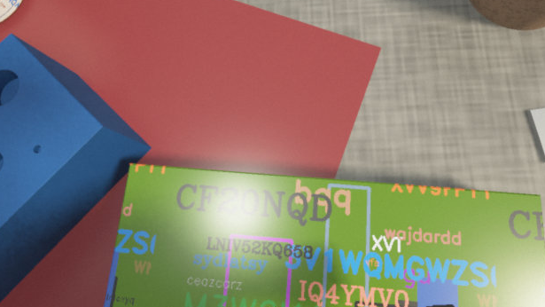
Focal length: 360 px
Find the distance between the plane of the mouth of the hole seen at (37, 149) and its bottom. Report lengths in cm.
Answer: 0.3 cm
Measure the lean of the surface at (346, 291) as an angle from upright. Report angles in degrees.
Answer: 90°
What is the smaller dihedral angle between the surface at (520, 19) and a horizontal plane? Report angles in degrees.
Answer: 79°
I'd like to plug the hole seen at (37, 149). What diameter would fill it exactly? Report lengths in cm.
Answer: 0.4 cm
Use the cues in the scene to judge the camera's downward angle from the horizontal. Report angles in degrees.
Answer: 80°
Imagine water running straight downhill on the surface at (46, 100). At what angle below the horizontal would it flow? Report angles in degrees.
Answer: 0°
